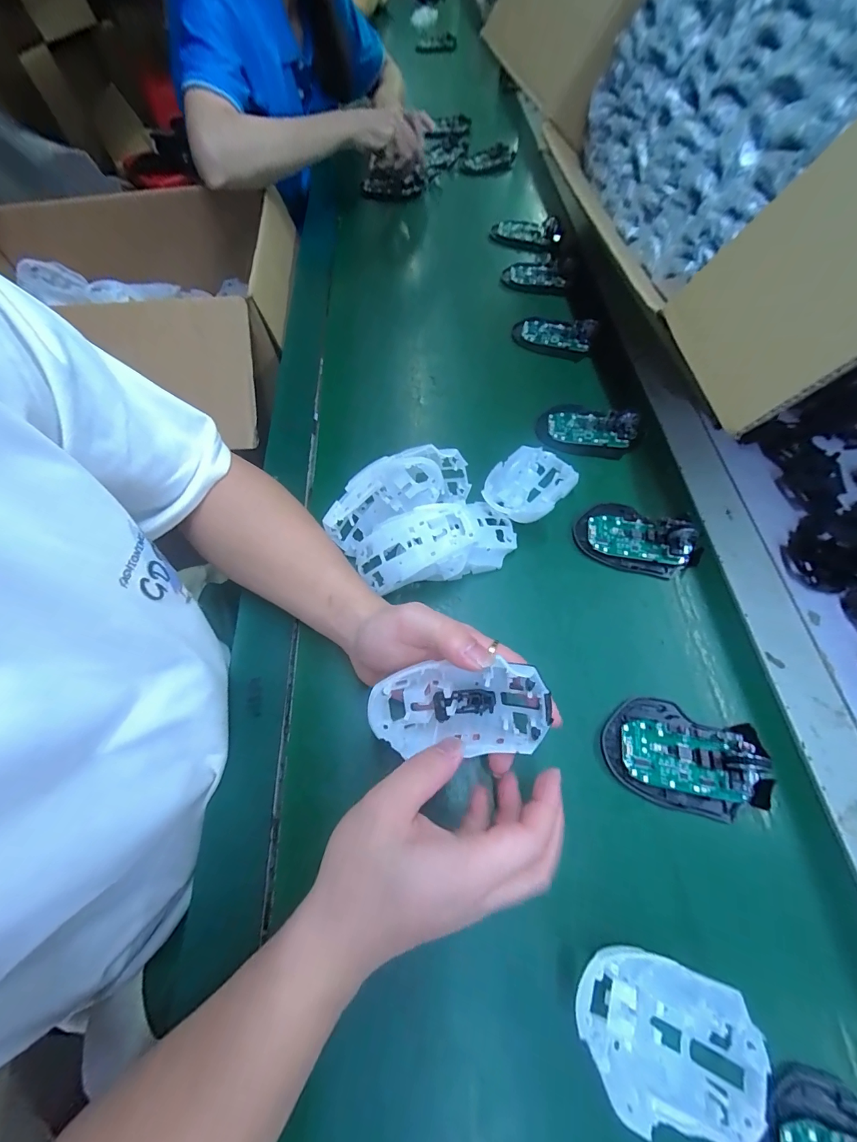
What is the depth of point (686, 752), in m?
0.291
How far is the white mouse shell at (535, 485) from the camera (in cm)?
40.7
